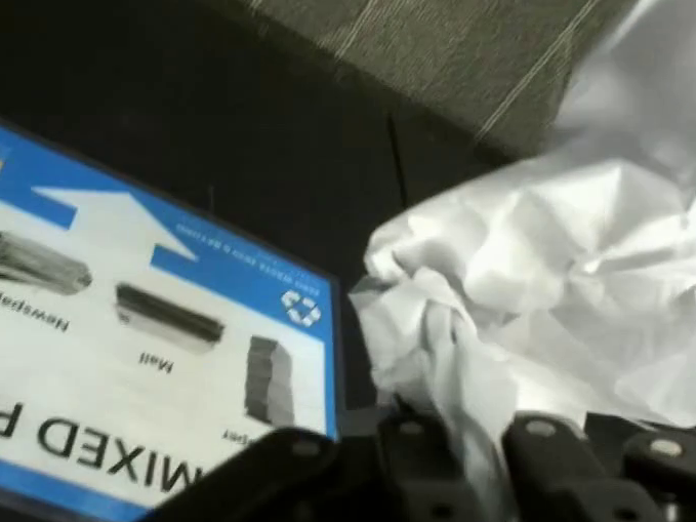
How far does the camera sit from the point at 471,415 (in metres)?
0.13

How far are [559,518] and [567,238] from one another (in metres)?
0.06

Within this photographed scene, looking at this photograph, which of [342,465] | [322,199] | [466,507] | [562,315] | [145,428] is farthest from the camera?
[322,199]

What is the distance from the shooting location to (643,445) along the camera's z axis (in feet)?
0.41

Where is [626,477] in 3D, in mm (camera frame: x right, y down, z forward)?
(44, 34, 120)

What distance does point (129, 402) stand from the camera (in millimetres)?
324

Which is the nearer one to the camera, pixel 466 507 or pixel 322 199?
pixel 466 507

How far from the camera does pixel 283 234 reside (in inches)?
19.63

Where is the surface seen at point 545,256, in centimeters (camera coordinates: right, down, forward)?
(3.9, -0.1, 15.2)

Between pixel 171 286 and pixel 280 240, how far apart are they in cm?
11.0

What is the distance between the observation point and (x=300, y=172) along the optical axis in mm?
577

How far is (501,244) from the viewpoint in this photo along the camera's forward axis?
151mm

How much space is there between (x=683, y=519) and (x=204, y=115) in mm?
491

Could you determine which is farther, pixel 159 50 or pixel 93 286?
pixel 159 50

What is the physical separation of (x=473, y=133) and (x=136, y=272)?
1.972 feet

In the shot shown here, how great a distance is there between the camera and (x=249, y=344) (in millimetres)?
398

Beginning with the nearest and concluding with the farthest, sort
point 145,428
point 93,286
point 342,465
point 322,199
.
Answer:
point 342,465, point 145,428, point 93,286, point 322,199

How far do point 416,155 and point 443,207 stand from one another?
61.3 cm

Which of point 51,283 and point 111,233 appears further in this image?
point 111,233

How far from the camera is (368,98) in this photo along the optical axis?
787 mm

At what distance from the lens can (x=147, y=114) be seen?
1.677 ft

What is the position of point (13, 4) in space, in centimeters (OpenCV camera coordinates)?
(-23.2, -17.8, 51.6)

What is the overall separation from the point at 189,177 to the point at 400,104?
41.0cm
